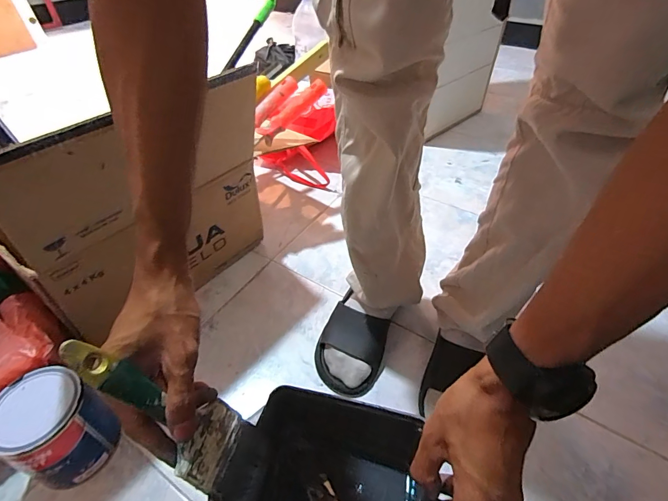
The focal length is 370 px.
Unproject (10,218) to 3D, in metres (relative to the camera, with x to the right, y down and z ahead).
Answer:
(-0.354, -0.036, 0.402)

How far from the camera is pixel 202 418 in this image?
31.2 cm

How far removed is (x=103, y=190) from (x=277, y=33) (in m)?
1.95

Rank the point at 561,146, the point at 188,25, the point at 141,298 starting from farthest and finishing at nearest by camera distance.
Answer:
1. the point at 561,146
2. the point at 141,298
3. the point at 188,25

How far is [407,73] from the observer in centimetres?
40.0

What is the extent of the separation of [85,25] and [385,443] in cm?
268.0

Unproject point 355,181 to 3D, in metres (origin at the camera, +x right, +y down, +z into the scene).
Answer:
(0.028, -0.092, 0.491)

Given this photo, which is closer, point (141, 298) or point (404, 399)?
point (141, 298)

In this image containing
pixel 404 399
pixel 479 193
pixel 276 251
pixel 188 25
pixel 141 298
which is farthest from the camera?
pixel 479 193

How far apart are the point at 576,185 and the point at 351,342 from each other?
0.39 m

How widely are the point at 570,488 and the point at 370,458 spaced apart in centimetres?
29.5

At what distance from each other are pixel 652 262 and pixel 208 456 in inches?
13.05

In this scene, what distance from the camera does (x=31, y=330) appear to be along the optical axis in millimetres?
537

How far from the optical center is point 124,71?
0.832 feet

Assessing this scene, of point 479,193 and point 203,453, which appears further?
point 479,193

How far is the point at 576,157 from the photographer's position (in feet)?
1.13

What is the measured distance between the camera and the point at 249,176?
700 millimetres

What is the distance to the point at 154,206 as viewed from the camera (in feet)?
0.93

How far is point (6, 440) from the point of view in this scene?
16.89 inches

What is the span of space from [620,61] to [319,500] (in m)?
0.45

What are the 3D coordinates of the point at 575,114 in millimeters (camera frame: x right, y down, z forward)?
(213, -121, 330)

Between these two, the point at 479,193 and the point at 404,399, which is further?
the point at 479,193

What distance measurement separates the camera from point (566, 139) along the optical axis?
34.7cm
